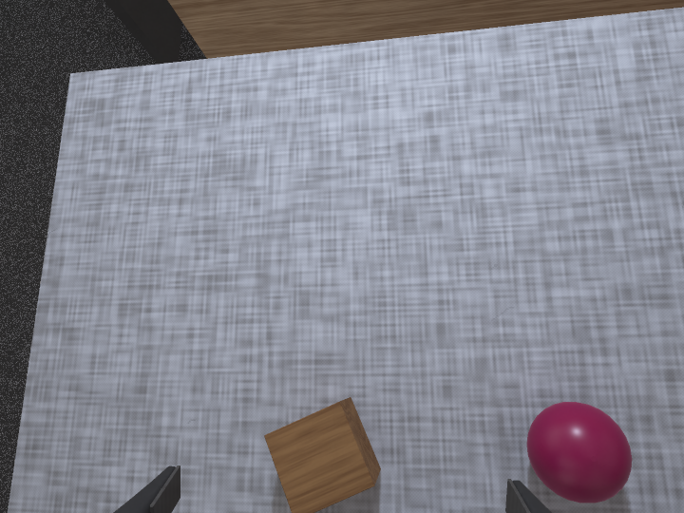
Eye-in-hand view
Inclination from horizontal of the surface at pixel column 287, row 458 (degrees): 0 degrees
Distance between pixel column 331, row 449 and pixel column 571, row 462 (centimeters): 10.2 centimetres
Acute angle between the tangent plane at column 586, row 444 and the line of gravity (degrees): 74 degrees
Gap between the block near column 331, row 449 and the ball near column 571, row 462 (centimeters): 7.1 centimetres
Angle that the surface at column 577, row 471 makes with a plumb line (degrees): 67 degrees
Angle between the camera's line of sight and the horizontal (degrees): 74 degrees
